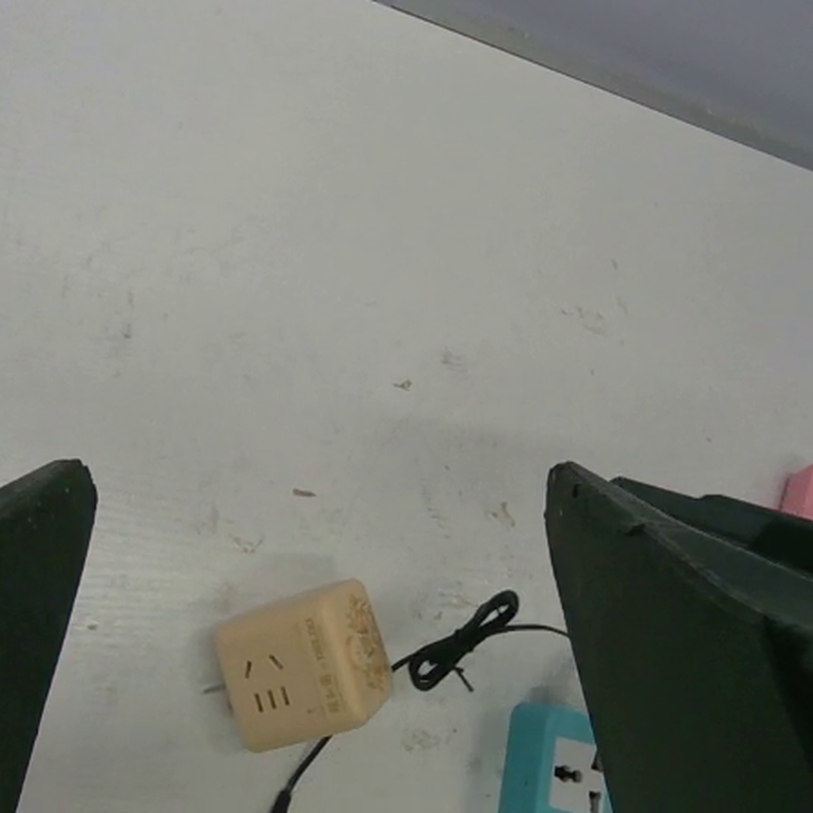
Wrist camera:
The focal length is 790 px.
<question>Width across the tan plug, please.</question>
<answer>I'd say 7.1 centimetres.</answer>
